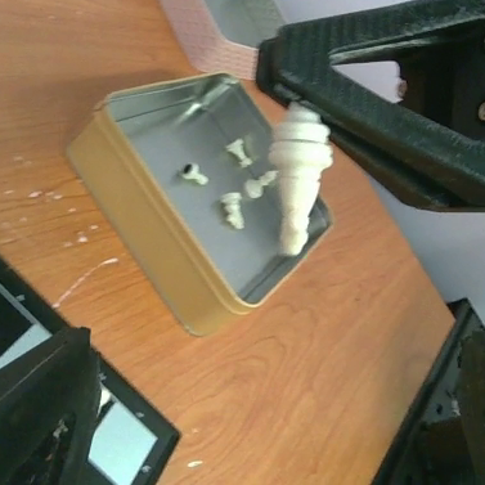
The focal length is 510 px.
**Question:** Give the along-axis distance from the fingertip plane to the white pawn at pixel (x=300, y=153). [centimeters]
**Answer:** 5.4 cm in the pointing direction.

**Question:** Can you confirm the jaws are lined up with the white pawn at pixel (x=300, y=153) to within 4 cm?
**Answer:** yes

